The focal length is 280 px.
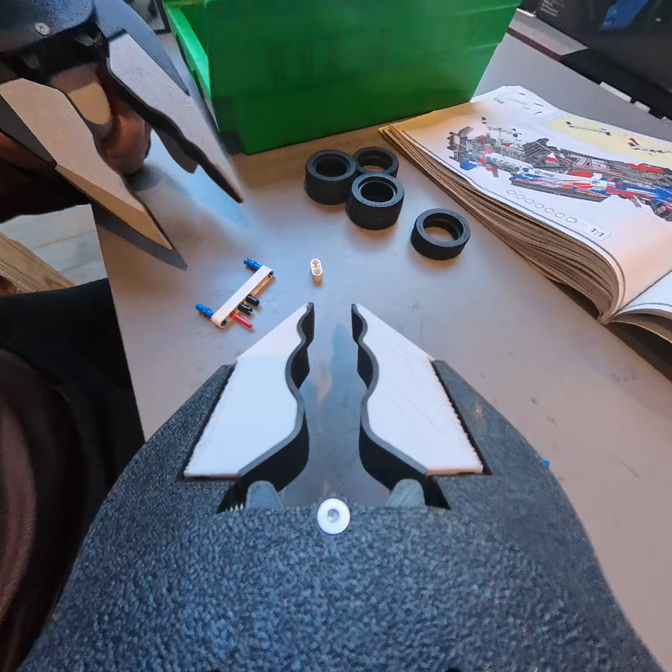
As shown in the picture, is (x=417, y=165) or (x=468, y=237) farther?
(x=417, y=165)

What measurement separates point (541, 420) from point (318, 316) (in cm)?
15.0

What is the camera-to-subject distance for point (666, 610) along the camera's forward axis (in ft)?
0.425

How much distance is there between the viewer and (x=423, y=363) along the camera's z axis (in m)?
0.097

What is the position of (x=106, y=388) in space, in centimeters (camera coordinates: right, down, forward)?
(-22.5, 5.2, 27.6)

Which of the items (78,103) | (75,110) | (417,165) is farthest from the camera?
(417,165)

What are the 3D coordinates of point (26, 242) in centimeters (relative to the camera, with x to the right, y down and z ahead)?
(-118.3, -35.9, 107.7)

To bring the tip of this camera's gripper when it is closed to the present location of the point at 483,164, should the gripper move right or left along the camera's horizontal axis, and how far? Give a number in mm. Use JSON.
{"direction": "right", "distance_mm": 130}

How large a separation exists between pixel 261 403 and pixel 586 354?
21.6cm

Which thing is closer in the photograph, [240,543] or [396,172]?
[240,543]

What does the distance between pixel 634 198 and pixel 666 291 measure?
7.8 cm

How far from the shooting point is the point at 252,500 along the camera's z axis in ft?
0.187

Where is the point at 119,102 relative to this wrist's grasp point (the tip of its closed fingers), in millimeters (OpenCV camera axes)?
(-148, -146, 40)

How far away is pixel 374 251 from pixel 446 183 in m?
0.101

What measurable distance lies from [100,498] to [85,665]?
0.237 meters

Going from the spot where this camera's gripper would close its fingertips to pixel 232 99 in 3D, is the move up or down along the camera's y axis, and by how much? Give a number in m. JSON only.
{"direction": "up", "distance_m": 0.174}

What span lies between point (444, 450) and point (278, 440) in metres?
0.040

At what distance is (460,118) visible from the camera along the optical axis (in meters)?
0.284

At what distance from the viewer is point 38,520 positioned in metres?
0.180

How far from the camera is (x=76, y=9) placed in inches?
5.93

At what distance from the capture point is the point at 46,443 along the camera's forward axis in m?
0.208

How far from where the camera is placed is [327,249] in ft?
0.726

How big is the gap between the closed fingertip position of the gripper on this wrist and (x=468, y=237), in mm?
131

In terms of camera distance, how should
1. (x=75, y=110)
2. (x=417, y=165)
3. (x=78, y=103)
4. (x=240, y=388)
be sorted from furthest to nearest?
(x=417, y=165) > (x=78, y=103) > (x=75, y=110) > (x=240, y=388)

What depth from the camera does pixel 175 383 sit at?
0.560 feet

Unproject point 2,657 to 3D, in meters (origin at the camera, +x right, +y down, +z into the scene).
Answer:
(-0.181, 0.174, 0.153)

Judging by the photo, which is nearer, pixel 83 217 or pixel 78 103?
pixel 78 103
